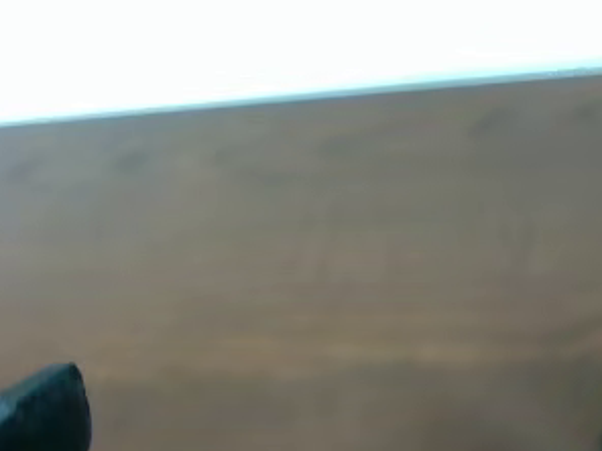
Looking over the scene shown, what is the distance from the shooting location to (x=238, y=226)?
0.526m

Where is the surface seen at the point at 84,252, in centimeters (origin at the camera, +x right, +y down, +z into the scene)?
(-16.4, 2.0, 54.6)

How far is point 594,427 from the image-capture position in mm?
324

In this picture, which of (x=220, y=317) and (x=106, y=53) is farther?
(x=106, y=53)

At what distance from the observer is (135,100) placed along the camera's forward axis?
0.716 metres

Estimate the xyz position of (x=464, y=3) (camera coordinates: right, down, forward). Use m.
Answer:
(0.150, -0.204, 0.578)

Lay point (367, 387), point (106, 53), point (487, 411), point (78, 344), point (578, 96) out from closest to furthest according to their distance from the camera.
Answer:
point (487, 411), point (367, 387), point (78, 344), point (578, 96), point (106, 53)

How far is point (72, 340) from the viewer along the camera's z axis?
0.470 meters

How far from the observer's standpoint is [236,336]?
0.437 meters

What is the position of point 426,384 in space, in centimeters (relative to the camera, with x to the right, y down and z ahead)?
(7.1, 8.9, 37.0)

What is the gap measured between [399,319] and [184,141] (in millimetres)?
326

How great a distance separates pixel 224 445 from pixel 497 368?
154 mm

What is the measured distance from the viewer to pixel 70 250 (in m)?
0.553

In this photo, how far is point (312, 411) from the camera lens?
0.377 meters

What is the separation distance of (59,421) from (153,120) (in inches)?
24.78

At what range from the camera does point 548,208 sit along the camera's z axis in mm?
459

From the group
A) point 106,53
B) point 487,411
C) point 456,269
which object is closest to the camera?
point 487,411

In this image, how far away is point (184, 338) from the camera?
0.446m

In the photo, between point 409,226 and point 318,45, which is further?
point 318,45

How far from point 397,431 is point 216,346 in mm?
134

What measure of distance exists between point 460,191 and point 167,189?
253 millimetres

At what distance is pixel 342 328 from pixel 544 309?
0.125m

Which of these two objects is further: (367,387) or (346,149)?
(346,149)
